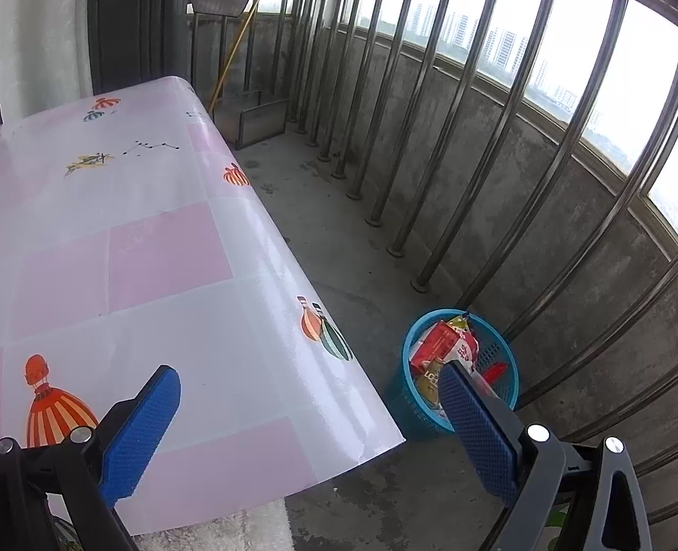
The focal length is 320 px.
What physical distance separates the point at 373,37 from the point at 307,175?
0.597m

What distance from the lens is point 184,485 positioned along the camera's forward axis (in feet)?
0.402

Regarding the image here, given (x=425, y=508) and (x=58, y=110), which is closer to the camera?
(x=58, y=110)

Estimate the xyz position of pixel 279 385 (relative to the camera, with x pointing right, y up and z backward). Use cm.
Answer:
(-3.3, -6.2, -17.2)

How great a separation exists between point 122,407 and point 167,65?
115.4 cm

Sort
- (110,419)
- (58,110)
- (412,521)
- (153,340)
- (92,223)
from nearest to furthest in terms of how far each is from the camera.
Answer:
(110,419) < (153,340) < (92,223) < (58,110) < (412,521)

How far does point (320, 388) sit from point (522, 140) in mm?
633

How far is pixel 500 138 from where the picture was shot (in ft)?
1.896

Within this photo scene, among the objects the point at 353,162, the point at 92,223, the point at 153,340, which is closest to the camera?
the point at 153,340

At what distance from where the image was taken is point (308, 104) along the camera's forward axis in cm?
132.9

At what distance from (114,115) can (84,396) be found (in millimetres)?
461

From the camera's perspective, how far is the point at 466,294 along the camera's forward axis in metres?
0.774

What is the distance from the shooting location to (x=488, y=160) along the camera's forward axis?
0.624 meters

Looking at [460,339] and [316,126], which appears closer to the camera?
[460,339]

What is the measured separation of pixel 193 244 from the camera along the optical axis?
225 mm

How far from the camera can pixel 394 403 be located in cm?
59.3

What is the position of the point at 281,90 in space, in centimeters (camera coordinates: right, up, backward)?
(-29.4, 102.5, -154.3)

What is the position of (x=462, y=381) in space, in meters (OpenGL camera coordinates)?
(0.039, -0.033, -0.091)

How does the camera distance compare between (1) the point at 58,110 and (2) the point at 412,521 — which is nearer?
(1) the point at 58,110

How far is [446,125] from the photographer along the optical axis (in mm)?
699

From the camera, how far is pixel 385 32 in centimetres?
78.7

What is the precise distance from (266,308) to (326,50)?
4.216 ft

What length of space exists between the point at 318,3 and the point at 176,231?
144.1cm
